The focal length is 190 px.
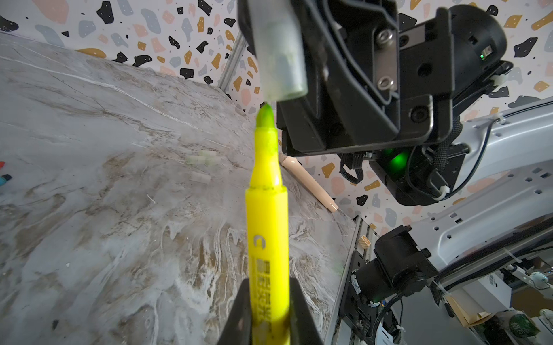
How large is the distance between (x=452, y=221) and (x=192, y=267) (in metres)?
0.392

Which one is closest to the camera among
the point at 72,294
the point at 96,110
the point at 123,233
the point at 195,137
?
the point at 72,294

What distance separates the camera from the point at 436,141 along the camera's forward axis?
0.102 metres

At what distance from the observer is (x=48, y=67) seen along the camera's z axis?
1.130 feet

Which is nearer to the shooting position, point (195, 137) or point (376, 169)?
point (376, 169)

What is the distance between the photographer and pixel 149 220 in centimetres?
26.0

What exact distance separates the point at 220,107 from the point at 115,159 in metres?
0.415

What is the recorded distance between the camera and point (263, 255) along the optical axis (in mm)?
63

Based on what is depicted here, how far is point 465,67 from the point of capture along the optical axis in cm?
14.7

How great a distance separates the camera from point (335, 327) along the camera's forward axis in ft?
1.033

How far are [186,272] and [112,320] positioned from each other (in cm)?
7.6

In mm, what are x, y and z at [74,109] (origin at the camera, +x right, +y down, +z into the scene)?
(-320, -108, 314)

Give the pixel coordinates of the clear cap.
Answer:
(281, 59)

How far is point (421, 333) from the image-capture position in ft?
1.409

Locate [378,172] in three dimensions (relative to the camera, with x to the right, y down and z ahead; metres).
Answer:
(0.115, -0.009, 0.214)

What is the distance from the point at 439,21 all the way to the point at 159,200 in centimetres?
33.2

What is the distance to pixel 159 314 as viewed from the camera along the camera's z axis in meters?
0.200

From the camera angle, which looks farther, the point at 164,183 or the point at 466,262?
the point at 466,262
